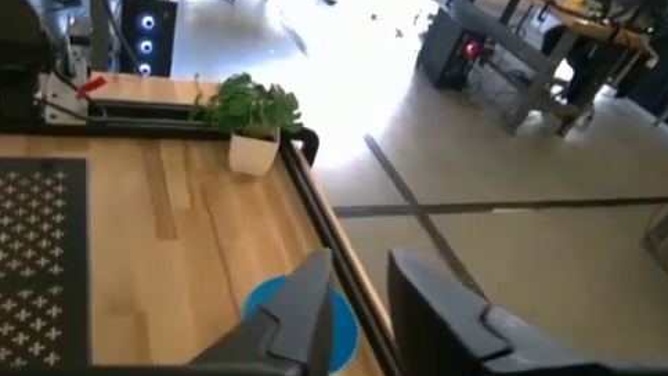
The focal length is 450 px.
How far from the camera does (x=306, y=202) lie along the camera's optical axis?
66.0 centimetres

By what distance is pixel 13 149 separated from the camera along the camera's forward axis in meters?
0.56

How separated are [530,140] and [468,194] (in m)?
1.14

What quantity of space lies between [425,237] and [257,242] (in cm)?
162.3

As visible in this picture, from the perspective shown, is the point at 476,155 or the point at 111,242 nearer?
the point at 111,242

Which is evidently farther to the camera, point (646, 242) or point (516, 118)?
point (516, 118)

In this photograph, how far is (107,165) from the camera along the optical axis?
597mm

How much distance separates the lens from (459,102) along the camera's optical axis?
3.48 meters

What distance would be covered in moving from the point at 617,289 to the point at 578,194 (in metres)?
0.84

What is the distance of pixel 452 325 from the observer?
2.74 inches

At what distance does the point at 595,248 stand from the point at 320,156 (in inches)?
62.41

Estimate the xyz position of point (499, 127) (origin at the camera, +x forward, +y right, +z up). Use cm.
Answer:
(335.1, 122.3, 44.3)

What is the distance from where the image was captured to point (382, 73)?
347.0 centimetres

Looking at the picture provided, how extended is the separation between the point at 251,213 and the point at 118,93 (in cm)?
31.5

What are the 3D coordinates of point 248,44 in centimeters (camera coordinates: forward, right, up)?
(318.1, -60.1, 100.3)

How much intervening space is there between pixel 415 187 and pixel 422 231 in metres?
0.35

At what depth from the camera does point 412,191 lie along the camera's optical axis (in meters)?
2.37

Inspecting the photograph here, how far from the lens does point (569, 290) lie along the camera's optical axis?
2105mm

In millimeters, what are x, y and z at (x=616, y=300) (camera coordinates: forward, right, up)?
(2155, 1354, -541)

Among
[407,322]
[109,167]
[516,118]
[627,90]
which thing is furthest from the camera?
[627,90]

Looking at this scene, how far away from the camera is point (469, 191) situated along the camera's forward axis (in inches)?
99.83

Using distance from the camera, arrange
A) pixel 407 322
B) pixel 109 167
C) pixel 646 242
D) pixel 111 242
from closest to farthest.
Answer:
1. pixel 407 322
2. pixel 111 242
3. pixel 109 167
4. pixel 646 242
